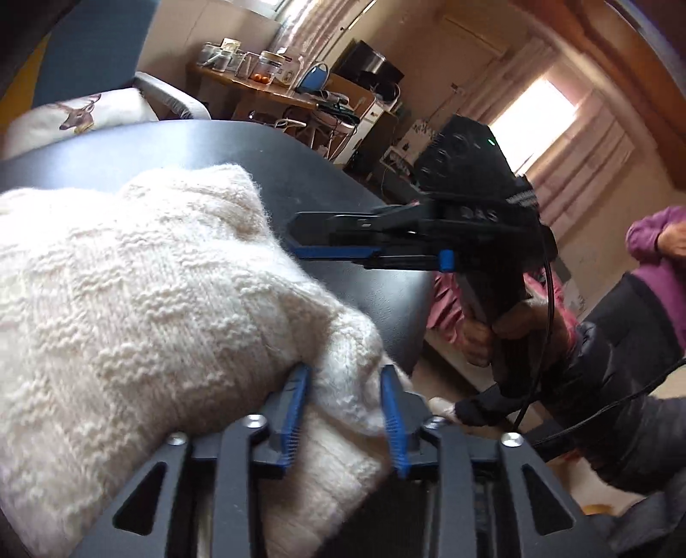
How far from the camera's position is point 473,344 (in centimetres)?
17.9

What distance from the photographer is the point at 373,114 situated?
5.666 feet

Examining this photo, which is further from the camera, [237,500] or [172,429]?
[172,429]

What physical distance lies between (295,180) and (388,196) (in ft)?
7.077

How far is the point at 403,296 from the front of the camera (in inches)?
12.99

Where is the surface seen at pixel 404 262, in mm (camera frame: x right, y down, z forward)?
(43, -26, 175)

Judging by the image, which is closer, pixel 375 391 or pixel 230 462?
pixel 230 462

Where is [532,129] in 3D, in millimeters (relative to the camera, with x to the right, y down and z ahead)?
(1896, -1701, 1677)

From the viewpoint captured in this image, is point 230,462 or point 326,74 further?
point 326,74

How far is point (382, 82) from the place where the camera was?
1.707 meters

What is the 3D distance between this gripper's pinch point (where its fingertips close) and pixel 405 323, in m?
0.180

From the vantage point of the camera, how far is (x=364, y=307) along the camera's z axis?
276mm

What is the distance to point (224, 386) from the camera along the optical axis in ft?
0.269

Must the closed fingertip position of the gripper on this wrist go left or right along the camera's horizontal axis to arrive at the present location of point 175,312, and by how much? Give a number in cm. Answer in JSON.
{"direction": "left", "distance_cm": 5.5}

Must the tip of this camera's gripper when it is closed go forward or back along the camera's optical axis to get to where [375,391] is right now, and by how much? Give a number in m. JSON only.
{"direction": "back", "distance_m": 0.026}

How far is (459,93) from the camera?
1.816 m

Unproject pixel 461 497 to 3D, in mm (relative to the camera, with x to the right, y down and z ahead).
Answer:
(29, 47, 45)

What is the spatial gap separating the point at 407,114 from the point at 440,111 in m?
0.351

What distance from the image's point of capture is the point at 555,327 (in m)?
0.146

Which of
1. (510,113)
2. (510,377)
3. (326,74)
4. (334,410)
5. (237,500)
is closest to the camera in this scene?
(237,500)

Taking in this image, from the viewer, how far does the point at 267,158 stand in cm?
41.7

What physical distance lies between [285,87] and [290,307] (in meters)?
1.546

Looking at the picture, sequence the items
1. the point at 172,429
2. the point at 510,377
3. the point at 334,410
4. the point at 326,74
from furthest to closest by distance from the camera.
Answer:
the point at 326,74 → the point at 510,377 → the point at 334,410 → the point at 172,429

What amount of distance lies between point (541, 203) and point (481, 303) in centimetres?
282.6

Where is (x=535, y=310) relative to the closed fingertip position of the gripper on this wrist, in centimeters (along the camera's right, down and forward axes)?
(13.1, -2.8, 1.3)

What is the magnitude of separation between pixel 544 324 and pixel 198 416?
8.05 inches

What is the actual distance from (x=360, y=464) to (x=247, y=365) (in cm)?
5.8
